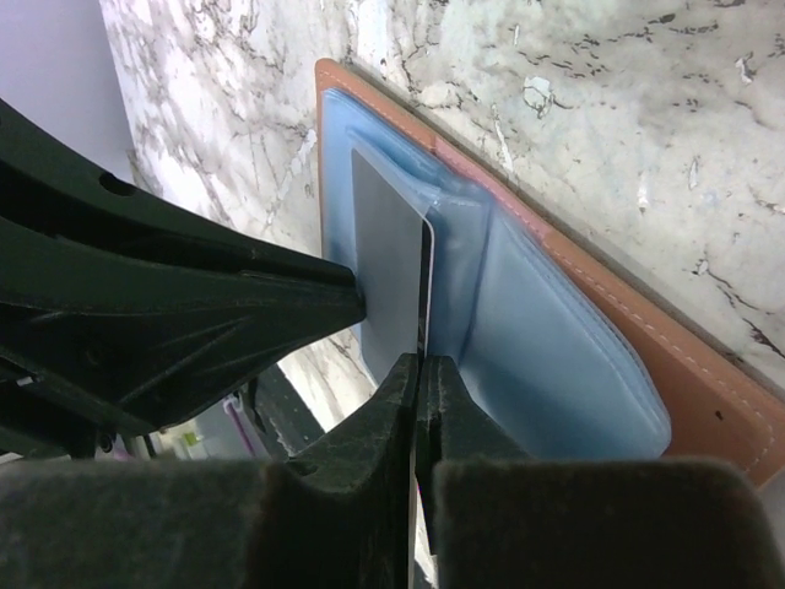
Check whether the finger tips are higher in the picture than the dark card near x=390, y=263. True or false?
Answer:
False.
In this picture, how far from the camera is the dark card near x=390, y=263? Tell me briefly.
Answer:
Looks like 15.8 cm.
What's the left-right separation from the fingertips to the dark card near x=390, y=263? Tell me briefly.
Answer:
From here, 1.1 cm left.
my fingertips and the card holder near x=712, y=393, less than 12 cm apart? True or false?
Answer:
True.
